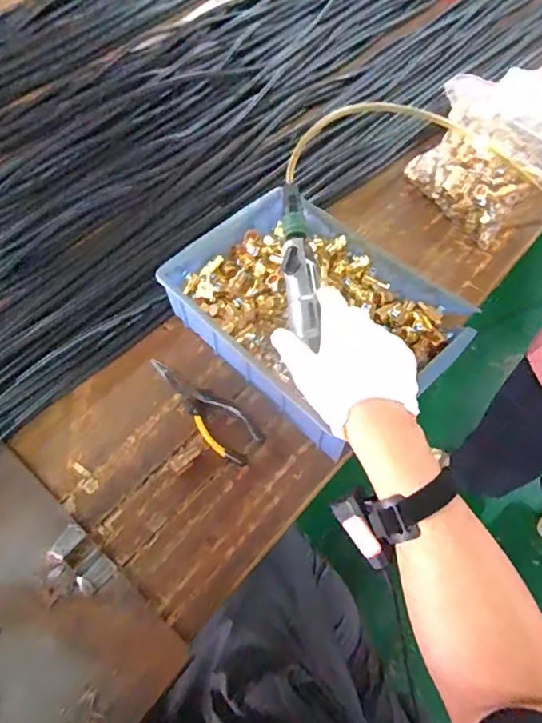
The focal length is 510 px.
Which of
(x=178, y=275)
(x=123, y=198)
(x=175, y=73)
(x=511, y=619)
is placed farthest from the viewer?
(x=175, y=73)

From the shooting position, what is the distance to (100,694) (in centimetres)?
43.0

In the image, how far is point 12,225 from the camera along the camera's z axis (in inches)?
27.12

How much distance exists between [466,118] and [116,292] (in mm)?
523

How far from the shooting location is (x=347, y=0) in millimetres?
965

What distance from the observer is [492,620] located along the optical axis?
1.248 ft

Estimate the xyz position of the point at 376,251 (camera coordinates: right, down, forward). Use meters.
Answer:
(0.123, -0.128, 0.590)

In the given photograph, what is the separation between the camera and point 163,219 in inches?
27.65

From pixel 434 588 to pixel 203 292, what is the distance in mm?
372

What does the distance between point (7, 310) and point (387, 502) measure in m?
0.503

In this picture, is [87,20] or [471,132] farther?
[87,20]

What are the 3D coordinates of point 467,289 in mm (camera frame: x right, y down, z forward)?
(251, -92, 647)

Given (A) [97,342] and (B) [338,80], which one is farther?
(B) [338,80]

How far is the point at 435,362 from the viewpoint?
0.509 meters

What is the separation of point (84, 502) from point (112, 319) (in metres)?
0.217

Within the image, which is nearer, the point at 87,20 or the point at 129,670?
the point at 129,670

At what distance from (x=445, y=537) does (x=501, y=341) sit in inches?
42.55

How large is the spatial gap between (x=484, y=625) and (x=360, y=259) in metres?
0.377

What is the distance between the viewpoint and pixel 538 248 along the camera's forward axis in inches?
52.58

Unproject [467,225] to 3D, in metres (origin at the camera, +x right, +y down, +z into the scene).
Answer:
(0.267, -0.185, 0.690)

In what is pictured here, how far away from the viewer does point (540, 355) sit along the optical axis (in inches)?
33.88

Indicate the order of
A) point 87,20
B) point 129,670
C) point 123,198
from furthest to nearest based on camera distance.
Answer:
point 87,20 > point 123,198 > point 129,670

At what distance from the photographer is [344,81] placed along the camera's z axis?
865 mm
